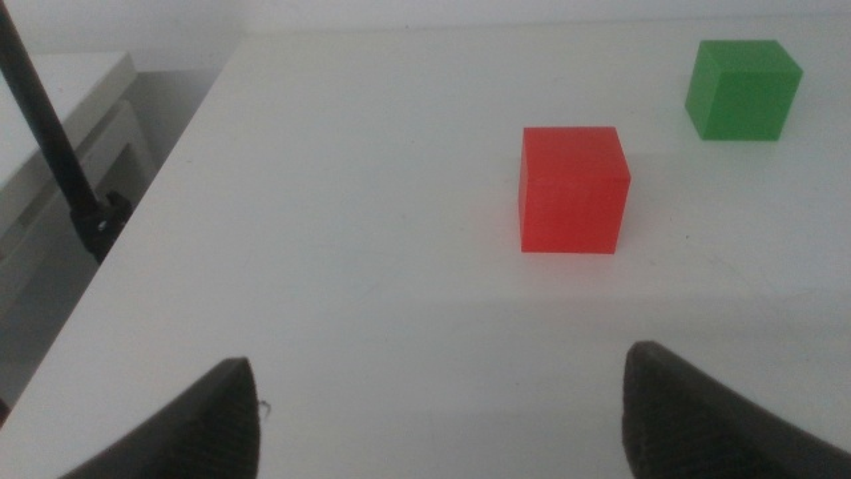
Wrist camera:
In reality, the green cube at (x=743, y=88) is 6.8 centimeters wide.
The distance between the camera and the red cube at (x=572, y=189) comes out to 29.3 centimeters.
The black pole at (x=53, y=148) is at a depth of 42.7 centimeters.
